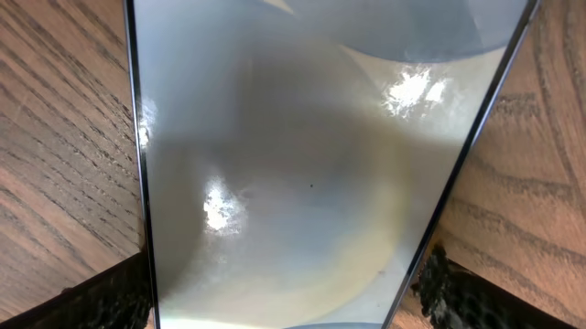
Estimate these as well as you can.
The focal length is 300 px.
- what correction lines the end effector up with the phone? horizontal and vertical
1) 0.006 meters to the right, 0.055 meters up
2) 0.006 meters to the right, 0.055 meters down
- 1
